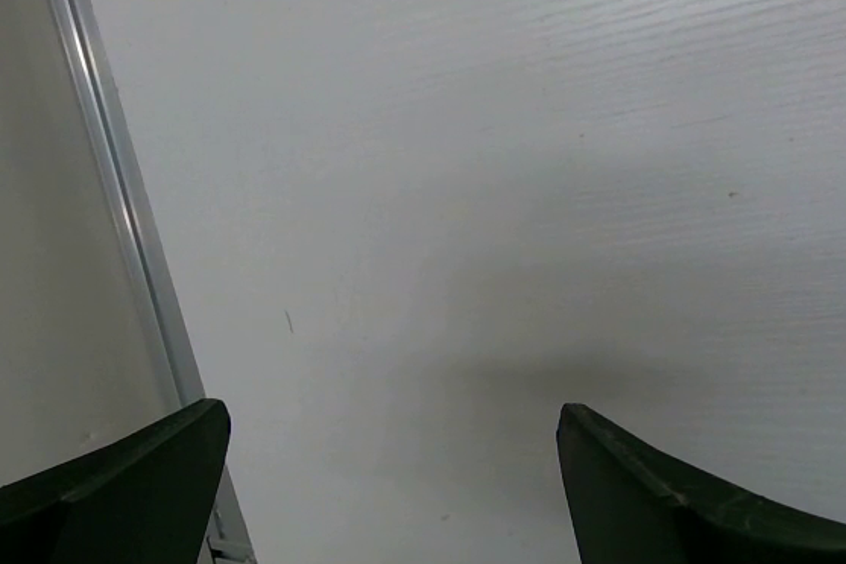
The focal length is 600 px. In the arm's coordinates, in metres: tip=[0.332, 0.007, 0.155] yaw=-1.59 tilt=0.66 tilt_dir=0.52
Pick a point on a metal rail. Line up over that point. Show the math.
Metal rail: at (125, 233)
Going straight down, the gripper lands at: (517, 289)
Offset right in the image ~ -0.271 m
Offset up in the image ~ 0.008 m
Image right, in the arm's axes = (cos(yaw), sin(yaw)) = (cos(-1.59), sin(-1.59)) = (-0.019, -1.000)
Image up, in the arm's axes = (-sin(yaw), cos(yaw)) = (1.000, -0.019)
Move = offset right * image right + offset up * image up = -0.271 * (-0.019, -1.000) + 0.008 * (1.000, -0.019) = (0.013, 0.271) m
New position = tip + move = (0.332, 0.007) + (0.013, 0.271) = (0.345, 0.278) m
Length of the move = sqrt(0.013**2 + 0.271**2) = 0.271 m
Lined up before the move (within 0.02 m)? 0.271 >= 0.02, so no
